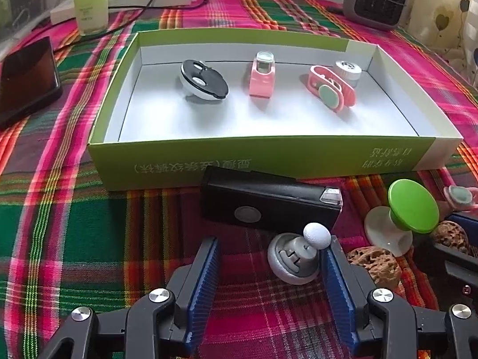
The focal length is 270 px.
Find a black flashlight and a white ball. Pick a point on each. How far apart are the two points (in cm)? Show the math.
Black flashlight: pixel (267, 203), depth ≈ 12.2 cm
White ball: pixel (316, 235), depth ≈ 10.8 cm
Gap across the image ≈ 2.3 cm
Depth gap = 12.2 - 10.8 = 1.4 cm
Distance = √(gap across the image² + depth gap²) = √(2.3² + 1.4²) = 2.7 cm
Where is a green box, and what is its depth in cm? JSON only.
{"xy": [270, 163], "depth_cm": 14.1}
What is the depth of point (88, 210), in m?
0.126
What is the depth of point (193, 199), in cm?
14.2
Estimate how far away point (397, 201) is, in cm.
12.6
